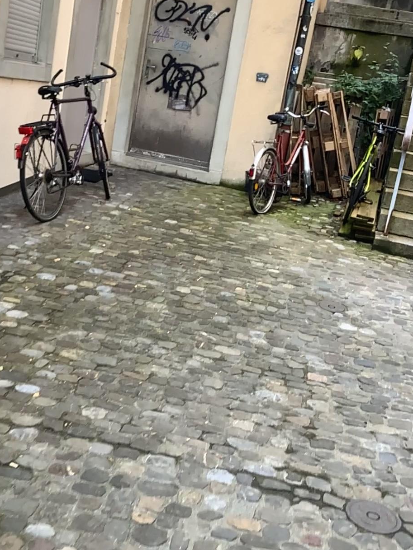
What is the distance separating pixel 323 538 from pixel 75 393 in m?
1.21

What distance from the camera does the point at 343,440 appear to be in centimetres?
301

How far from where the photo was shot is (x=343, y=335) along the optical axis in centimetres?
416

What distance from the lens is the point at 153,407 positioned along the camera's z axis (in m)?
3.07

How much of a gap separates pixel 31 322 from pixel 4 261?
36.2 inches

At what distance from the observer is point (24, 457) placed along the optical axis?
2.60 m

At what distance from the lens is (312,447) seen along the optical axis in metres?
2.92

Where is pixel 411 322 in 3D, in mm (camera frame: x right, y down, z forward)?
(1270, 291, 4517)

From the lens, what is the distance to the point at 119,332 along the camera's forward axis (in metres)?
3.79

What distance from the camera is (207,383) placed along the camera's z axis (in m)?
3.36

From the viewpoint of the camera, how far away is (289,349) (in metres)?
3.88

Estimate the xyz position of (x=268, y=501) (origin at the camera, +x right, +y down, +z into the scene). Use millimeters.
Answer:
(213, 773, 2540)

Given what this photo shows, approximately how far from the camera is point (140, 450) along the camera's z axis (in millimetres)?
2732

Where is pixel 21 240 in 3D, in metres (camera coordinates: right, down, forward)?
(-1.26, -0.23, 4.92)
